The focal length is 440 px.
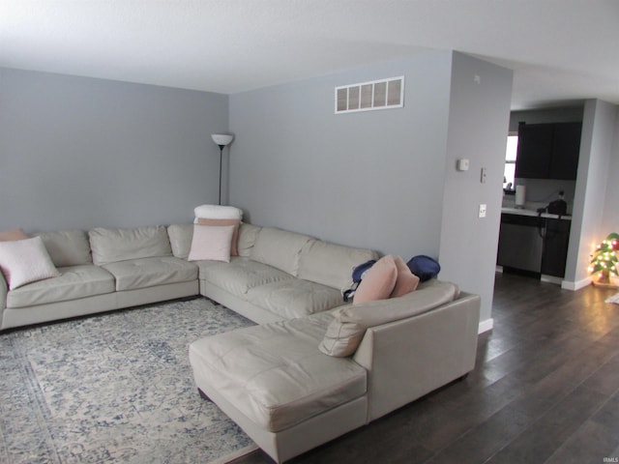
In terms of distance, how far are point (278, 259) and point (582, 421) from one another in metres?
2.82

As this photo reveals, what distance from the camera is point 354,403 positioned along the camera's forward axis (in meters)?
2.31

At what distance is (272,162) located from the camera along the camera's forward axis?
506 centimetres

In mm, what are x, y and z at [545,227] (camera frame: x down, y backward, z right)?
(-58, -5867, 3129)

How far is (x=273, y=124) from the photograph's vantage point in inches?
196

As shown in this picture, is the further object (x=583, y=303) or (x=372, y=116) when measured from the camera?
(x=583, y=303)

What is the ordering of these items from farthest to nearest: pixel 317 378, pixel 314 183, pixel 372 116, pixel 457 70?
1. pixel 314 183
2. pixel 372 116
3. pixel 457 70
4. pixel 317 378

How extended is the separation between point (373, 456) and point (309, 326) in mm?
908

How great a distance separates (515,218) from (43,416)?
19.2 feet

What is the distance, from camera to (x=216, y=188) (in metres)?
5.74

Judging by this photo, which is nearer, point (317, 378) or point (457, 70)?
point (317, 378)

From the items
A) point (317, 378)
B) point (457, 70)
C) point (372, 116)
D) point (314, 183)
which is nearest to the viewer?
point (317, 378)

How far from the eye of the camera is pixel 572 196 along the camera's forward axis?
19.9ft

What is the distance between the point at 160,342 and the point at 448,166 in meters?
2.65

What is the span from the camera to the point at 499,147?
12.5 ft

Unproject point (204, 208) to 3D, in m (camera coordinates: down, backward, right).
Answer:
(-0.28, -5.33, -1.26)

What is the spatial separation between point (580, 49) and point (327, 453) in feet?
9.77

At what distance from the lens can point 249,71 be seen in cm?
413

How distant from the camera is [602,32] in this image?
8.32ft

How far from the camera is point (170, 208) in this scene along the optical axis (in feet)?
17.7

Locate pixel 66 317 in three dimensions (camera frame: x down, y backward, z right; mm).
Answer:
(753, -3900, -2140)

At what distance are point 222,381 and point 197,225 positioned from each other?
9.53 feet

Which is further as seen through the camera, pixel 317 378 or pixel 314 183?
pixel 314 183
